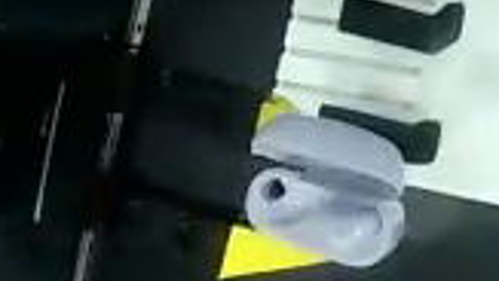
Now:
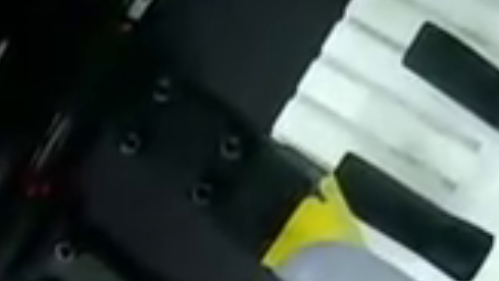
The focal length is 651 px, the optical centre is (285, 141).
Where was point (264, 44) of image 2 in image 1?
[243, 55]
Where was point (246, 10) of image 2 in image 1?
[223, 36]
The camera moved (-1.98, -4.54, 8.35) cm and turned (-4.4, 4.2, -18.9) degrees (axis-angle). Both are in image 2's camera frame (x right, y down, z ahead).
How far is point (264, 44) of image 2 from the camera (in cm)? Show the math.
Match in image 1: (243, 55)
Lens distortion: small
Corrected for the turn = (243, 55) rotated by (4.4, -4.2, 18.9) degrees = (234, -13)
Shift in y = -13 − 44 = -57 px
Pixels from centre = -13 − 141 = -154 px
Depth = (focal length × move down − pixels from centre × move ahead) / shift = (651 × (-4.54) − (-154) × 8.35) / (-57) = (-2955.54 − (-1285.9)) / (-57) = -1669.64 / (-57) = 29.3 cm
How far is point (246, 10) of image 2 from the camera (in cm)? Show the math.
Match in image 1: (223, 36)
Lens distortion: small
Corrected for the turn = (223, 36) rotated by (4.4, -4.2, 18.9) degrees = (221, -39)
Shift in y = -39 − 10 = -49 px
Pixels from centre = -39 − 141 = -180 px
Depth = (focal length × move down − pixels from centre × move ahead) / shift = (651 × (-4.54) − (-180) × 8.35) / (-49) = (-2955.54 − (-1503)) / (-49) = -1452.54 / (-49) = 29.6 cm
